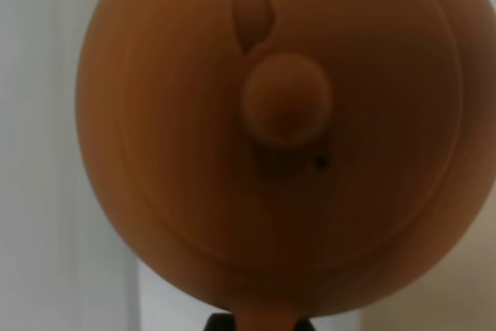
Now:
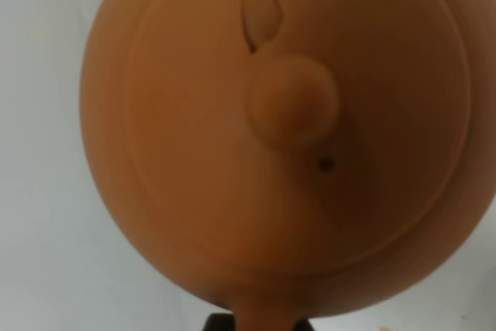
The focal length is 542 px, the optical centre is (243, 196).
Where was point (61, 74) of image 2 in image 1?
out of view
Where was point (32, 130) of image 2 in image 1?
out of view
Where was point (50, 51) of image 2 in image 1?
out of view
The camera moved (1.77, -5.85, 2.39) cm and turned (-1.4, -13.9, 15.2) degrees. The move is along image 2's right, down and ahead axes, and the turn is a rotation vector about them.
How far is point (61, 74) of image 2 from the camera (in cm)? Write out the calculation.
Match in image 1: out of view, so can't triangulate
Estimated depth: about 28.0 cm
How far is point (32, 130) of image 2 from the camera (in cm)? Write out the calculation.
Match in image 1: out of view, so can't triangulate
Estimated depth: about 28.5 cm
